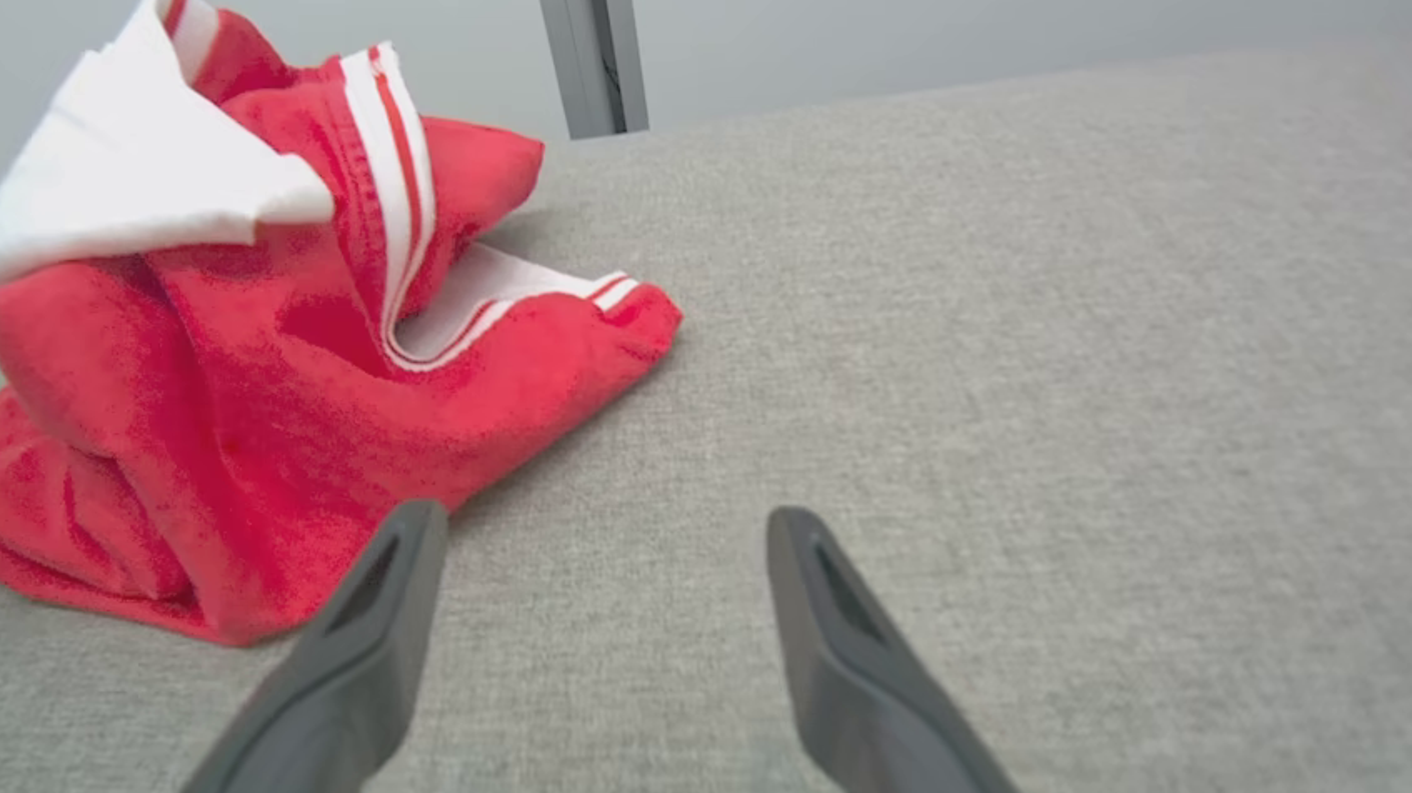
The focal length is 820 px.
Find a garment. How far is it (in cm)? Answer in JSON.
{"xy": [289, 364], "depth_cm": 15.7}
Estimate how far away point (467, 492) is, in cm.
17.2
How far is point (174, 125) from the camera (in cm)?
16.5
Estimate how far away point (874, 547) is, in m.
0.155
